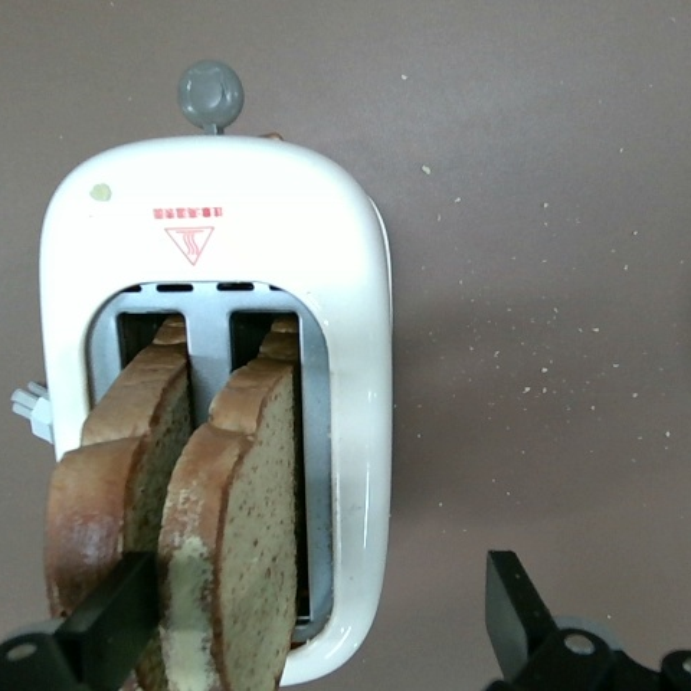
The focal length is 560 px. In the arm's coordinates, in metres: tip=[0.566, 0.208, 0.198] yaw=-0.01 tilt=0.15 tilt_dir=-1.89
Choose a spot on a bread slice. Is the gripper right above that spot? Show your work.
Bread slice: pixel (228, 539)
Spot straight below the gripper: (337, 485)
Error right in the picture ≈ -0.024 m
Error up in the picture ≈ 0.015 m (measured parallel to the ground, though from here the point appears below the landing spot)
Picture right, in the arm's axes = (cos(yaw), sin(yaw)) = (cos(-0.01), sin(-0.01)) = (1.000, -0.010)
Picture up, in the arm's axes = (-sin(yaw), cos(yaw)) = (0.010, 1.000)
Move = error right · picture right + error up · picture up = -0.024 · (1.000, -0.010) + 0.015 · (0.010, 1.000) = (-0.024, 0.015) m
New position = tip + move = (0.566, 0.208) + (-0.024, 0.015) = (0.542, 0.223) m
Distance to move = √((-0.024)² + 0.015²) = 0.028 m
Lined up (within 0.02 m)? 0.028 ≥ 0.02, so no
